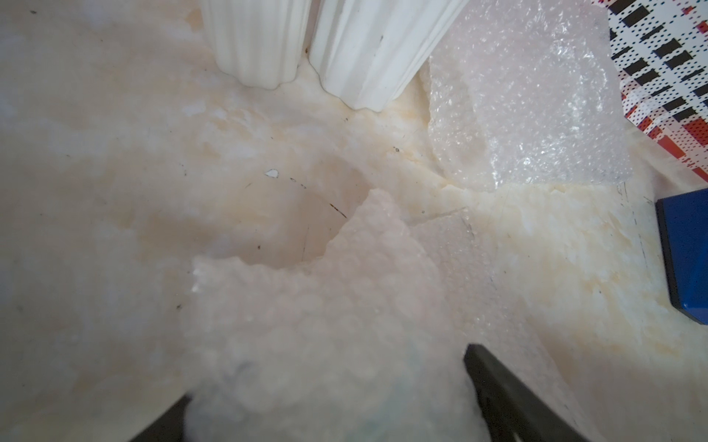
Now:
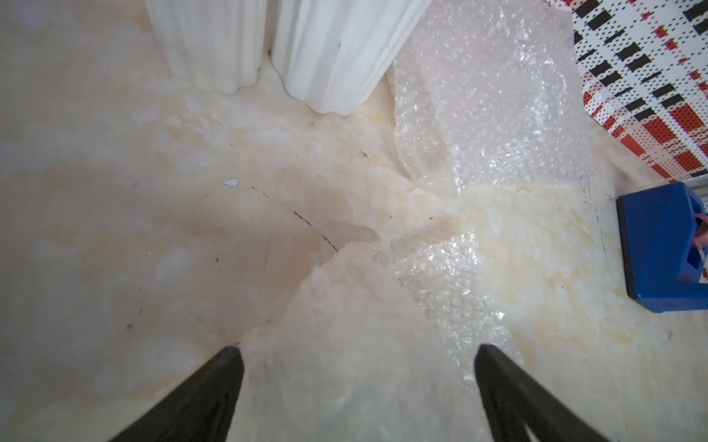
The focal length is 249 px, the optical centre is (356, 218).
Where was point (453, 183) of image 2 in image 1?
[490, 178]
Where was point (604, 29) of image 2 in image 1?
[641, 25]
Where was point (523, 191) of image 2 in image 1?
[556, 191]
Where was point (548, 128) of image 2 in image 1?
[587, 124]
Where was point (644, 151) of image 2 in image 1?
[684, 154]
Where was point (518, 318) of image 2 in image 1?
[554, 322]
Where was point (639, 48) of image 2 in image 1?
[680, 44]
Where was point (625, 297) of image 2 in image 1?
[668, 306]
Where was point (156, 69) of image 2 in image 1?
[204, 65]
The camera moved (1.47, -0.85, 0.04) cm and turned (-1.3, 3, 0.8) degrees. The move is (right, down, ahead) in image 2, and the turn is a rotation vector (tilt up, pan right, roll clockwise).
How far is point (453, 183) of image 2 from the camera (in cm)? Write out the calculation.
Same point in image 1: (490, 178)
Lens distortion: small
Corrected for the turn = (490, 178) rotated by (1.3, -3, -0.8) degrees = (474, 172)
Shift in x = 474 − 453 = 21 px
Pixels from centre = 474 − 356 = 118 px
Depth = (focal length × move right − pixels from centre × move ahead) / shift = (249 × 1.47 − 118 × 0.04) / 21 = (366.03 − 4.72) / 21 = 361.31 / 21 = 17.2 cm
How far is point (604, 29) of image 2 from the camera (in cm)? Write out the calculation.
Same point in image 1: (641, 25)
Lens distortion: small, but non-square pixels can throw off triangulation
Estimated depth ≈ 36.1 cm
